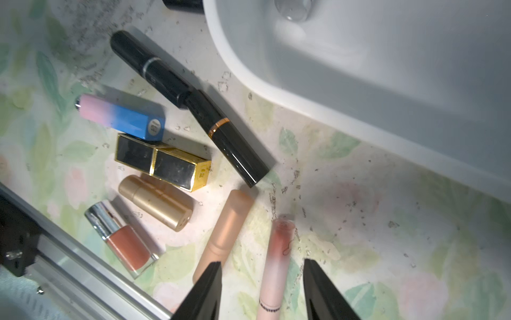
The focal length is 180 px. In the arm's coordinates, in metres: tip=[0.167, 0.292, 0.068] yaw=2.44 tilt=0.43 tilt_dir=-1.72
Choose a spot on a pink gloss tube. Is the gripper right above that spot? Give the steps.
Pink gloss tube: pixel (276, 257)
Going straight down, the gripper lands at: (272, 230)
Offset right in the picture ≈ 0.003 m
Offset up in the picture ≈ -0.018 m
Picture right, in the arm's axes = (cos(yaw), sin(yaw)) = (cos(2.44), sin(2.44)) = (-0.764, 0.645)
Picture up, in the arm's axes = (-sin(yaw), cos(yaw)) = (-0.645, -0.764)
Move = offset right * picture right + offset up * picture up = 0.003 * (-0.764, 0.645) + (-0.018) * (-0.645, -0.764) = (0.009, 0.016) m
Goal = tip + move = (0.167, 0.292) + (0.009, 0.016) = (0.176, 0.308) m
Length of the move = sqrt(0.009^2 + 0.016^2) = 0.018 m
Lined up (within 0.02 m)? 0.018 < 0.02, so yes
